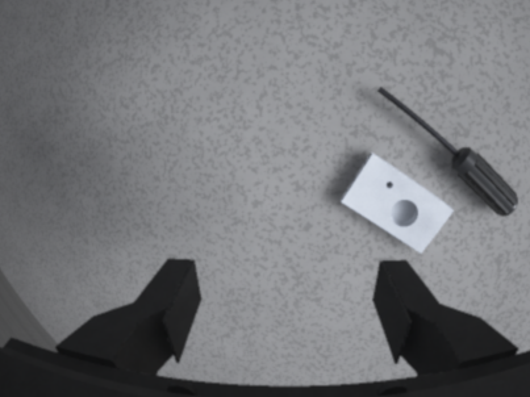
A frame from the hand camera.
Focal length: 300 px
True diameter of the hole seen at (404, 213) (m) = 0.019
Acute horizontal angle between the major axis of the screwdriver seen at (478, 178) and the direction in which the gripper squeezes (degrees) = 34
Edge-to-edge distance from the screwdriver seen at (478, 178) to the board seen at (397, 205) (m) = 0.020
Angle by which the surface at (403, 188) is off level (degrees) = 0
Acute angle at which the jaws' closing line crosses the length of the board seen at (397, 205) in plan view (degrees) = 29
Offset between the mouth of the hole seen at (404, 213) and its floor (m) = 0.011
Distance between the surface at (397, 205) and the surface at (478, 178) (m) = 0.060
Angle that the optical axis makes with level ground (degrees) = 67
